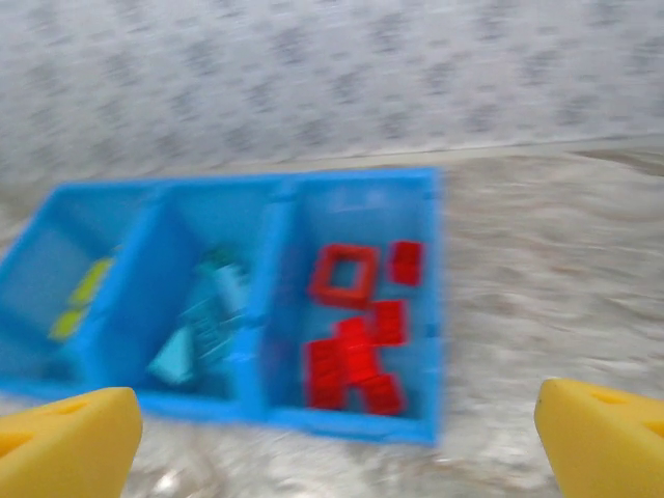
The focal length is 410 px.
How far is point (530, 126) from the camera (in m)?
0.541
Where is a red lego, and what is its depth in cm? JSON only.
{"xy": [356, 298], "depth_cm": 41.6}
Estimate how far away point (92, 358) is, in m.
0.352
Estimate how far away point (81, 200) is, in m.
0.491
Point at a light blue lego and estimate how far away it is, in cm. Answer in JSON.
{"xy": [171, 365], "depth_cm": 40.6}
